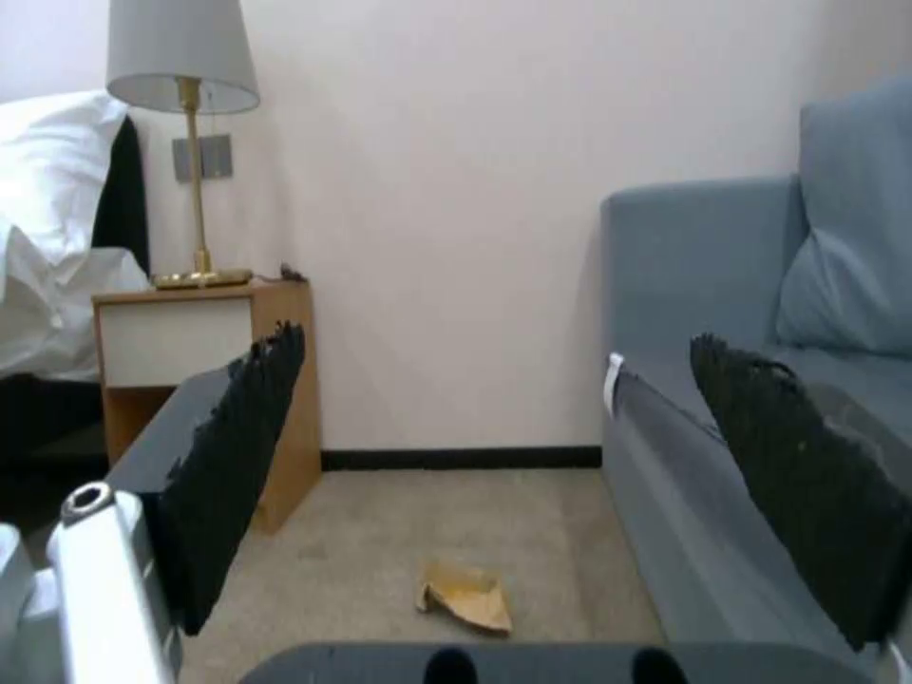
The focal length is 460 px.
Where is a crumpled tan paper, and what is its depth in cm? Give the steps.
Location: (464, 596)
Edge pixels: (420, 580), (509, 608)
Size in pixels = √((509 - 420)² + (608 - 580)²) = 93 px
Real size ≈ 16.2 cm
Distance from the camera = focal length · real size / size in pixels = 460 · 16.2 / 93 = 80.1 cm
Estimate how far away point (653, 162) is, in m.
1.222
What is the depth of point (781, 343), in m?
1.016
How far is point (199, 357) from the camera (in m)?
1.053
